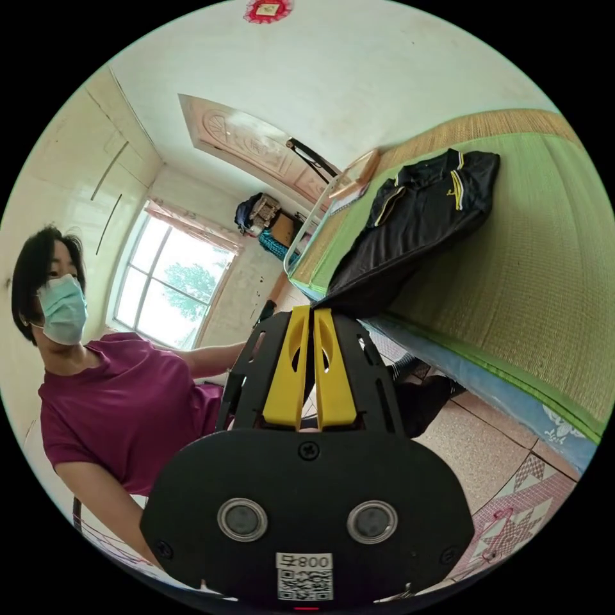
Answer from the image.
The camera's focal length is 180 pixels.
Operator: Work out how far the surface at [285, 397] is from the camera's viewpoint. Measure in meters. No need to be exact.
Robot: About 0.07 meters
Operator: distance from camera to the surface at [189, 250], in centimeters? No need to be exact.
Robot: About 304 centimeters
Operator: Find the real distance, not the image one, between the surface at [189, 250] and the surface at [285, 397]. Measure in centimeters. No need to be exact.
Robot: About 406 centimeters
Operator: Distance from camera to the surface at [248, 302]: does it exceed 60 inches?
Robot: Yep
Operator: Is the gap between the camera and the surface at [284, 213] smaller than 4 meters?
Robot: Yep
